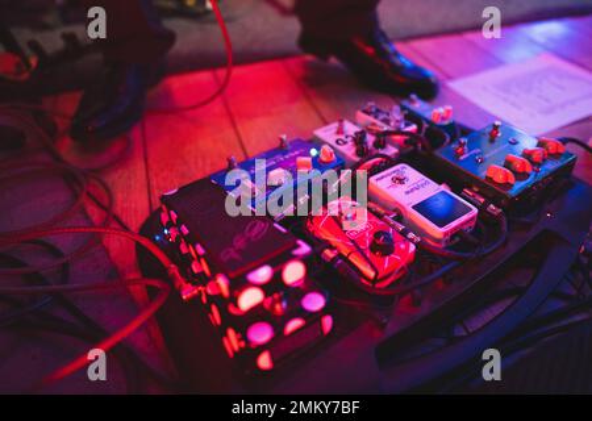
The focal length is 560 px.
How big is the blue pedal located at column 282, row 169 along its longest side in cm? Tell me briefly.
15.3 centimeters.
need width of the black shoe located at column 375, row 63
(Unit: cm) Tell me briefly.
Close to 10.3 centimeters.
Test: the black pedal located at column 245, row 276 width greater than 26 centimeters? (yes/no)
No
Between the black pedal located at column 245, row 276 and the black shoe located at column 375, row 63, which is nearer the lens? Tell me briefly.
The black pedal is closer.
